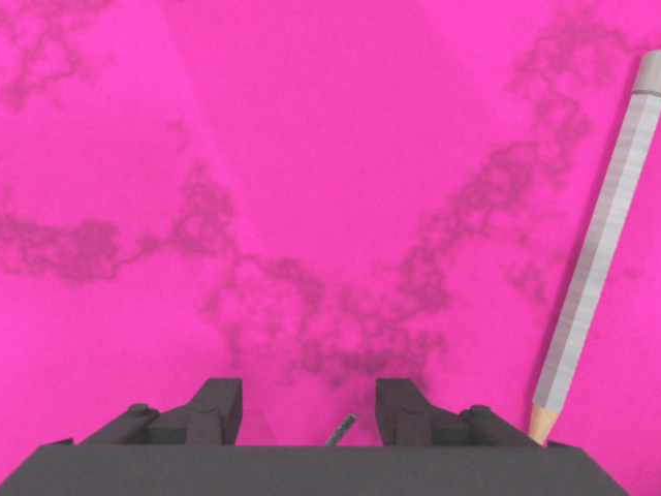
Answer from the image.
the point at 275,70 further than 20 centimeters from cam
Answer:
no
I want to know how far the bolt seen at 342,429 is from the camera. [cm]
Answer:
Depth: 15.5 centimeters.
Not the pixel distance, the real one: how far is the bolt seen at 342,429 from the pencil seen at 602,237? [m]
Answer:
Looks like 0.086 meters.
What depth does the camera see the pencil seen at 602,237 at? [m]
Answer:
Maybe 0.147 meters.
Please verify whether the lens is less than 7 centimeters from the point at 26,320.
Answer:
no
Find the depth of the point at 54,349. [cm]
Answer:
It's 15.7 centimeters away.
